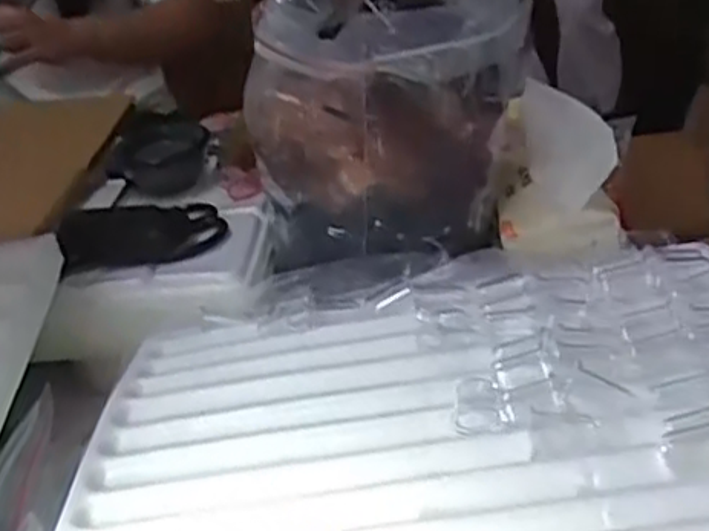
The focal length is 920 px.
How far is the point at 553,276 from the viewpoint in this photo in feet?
1.93

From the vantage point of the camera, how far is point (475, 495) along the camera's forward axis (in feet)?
1.46

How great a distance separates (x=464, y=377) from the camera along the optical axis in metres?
0.52

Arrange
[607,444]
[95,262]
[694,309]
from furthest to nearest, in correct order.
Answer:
[95,262], [694,309], [607,444]

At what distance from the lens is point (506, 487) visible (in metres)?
0.44

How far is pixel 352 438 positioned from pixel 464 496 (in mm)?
82

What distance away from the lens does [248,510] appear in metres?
0.47

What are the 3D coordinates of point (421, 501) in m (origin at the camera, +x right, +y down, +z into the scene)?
(0.033, 0.115, 0.451)

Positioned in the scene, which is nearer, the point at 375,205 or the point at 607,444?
the point at 607,444

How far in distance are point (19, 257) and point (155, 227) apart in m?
0.10

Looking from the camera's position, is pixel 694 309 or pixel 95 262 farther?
pixel 95 262

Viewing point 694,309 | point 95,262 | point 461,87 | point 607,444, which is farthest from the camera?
point 95,262

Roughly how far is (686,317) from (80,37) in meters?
0.91

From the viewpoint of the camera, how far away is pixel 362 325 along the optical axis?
597mm

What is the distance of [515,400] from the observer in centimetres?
48.5

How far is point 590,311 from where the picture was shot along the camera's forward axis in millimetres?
540

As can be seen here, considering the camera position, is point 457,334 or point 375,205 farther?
point 375,205

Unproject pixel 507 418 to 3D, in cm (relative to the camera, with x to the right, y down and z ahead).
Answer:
(8.0, 8.0, 47.7)

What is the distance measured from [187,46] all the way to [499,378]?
41.38 inches

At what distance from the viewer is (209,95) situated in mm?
1480

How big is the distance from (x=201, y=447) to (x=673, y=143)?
3.802ft

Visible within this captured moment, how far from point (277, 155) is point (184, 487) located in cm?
27.0

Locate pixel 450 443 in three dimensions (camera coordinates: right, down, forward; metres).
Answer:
(0.050, 0.092, 0.477)
